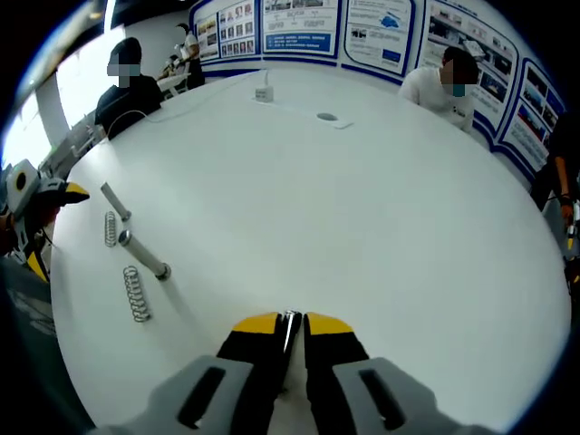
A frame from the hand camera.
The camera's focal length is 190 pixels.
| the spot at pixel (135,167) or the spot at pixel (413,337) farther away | the spot at pixel (135,167) |
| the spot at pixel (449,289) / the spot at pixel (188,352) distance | 23 centimetres |
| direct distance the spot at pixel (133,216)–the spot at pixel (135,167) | 14 centimetres |
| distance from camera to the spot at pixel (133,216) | 18 centimetres |
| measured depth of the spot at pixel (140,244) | 10 centimetres |
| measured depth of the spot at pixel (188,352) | 10 centimetres |
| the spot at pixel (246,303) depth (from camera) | 13 centimetres |
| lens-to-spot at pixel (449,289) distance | 13 centimetres |
